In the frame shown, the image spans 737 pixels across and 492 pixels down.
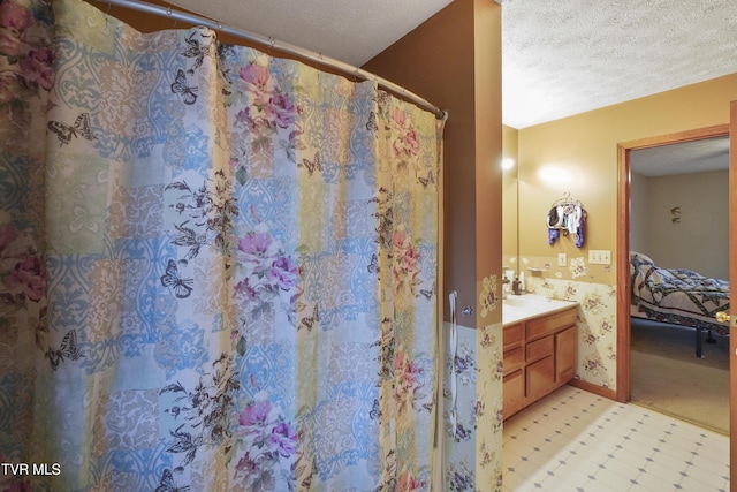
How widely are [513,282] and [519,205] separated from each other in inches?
31.4

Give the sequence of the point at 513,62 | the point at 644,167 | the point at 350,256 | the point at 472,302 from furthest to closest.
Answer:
the point at 644,167
the point at 513,62
the point at 472,302
the point at 350,256

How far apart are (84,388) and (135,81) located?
0.72 m

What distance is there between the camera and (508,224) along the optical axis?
293cm

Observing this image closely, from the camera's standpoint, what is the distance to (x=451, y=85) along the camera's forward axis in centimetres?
130

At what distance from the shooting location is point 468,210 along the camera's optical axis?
1238 millimetres

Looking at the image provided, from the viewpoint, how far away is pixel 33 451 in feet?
2.03

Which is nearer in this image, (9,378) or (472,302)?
(9,378)

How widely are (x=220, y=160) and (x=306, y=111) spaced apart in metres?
0.32

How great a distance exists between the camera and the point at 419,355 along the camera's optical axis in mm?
1243

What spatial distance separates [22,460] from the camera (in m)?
0.60

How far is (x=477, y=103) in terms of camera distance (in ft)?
4.01

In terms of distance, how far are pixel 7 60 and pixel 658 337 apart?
5.87 meters

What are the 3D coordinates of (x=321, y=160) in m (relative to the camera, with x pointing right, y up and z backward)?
(-0.16, 0.29, -0.98)

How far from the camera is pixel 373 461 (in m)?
0.99

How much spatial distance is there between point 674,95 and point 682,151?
2.17 metres

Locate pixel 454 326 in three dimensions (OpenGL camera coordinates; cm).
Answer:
(37, -35, -127)

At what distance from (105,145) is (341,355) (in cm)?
87

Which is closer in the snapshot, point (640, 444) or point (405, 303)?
point (405, 303)

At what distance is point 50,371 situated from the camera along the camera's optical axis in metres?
0.61

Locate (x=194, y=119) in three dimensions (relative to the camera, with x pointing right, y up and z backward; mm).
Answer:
(-430, 312, -721)

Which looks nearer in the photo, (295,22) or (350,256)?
(350,256)

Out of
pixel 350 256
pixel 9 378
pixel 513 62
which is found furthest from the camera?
pixel 513 62
